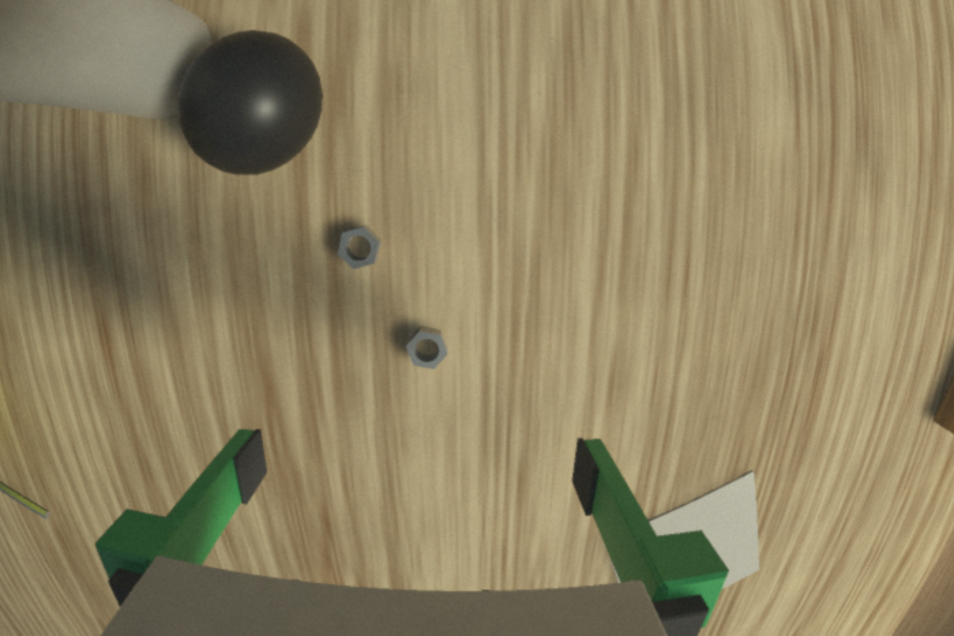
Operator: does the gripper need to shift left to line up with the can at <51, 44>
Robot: yes
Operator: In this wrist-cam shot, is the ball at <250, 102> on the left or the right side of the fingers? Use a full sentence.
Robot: With the gripper as reference, the ball at <250, 102> sits to the left.
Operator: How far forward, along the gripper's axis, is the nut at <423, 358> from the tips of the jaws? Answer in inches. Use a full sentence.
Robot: The forward offset of the nut at <423, 358> from the gripper's fingertips along the tool axis is 2.7 inches.
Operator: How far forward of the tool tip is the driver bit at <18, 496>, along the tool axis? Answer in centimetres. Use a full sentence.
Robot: Counting only the direction the gripper points, the driver bit at <18, 496> is ahead of the jaw tips by 7.1 centimetres.
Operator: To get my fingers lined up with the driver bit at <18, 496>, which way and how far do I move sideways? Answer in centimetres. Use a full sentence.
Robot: The off-center distance of the driver bit at <18, 496> from the gripper centerline is 30.9 centimetres to the left.
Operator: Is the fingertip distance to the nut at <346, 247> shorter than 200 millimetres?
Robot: yes
